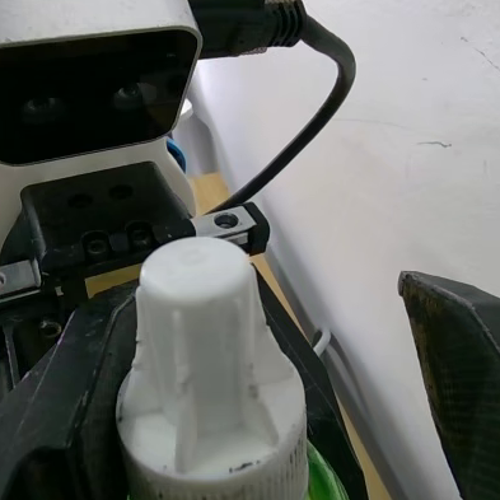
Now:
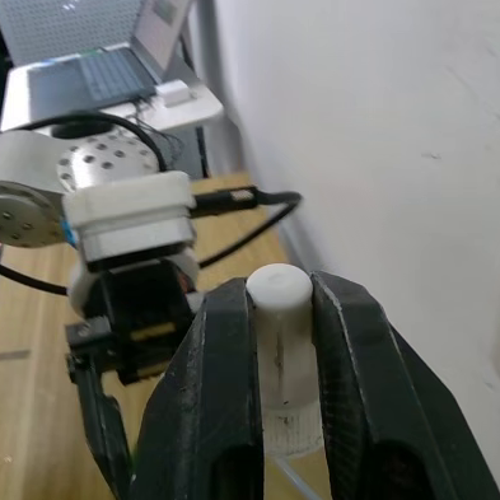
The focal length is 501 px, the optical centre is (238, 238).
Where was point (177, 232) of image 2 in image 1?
moved
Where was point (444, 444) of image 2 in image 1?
on the gripper
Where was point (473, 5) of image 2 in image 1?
out of view
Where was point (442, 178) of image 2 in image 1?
[454, 168]
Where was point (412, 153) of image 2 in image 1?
[416, 141]
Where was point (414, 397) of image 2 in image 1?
on the gripper
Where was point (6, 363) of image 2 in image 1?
out of view
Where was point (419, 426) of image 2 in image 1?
on the gripper
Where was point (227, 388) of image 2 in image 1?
on the gripper
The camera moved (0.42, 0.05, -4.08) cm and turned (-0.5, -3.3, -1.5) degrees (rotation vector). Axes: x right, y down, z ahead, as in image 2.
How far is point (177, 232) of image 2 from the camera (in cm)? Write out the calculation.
Same point in image 1: it moved, so can't triangulate
Depth ≈ 22.9 cm
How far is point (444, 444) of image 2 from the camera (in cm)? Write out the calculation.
Same point in image 1: it moves with the camera, so can't triangulate
Depth ≈ 6.2 cm
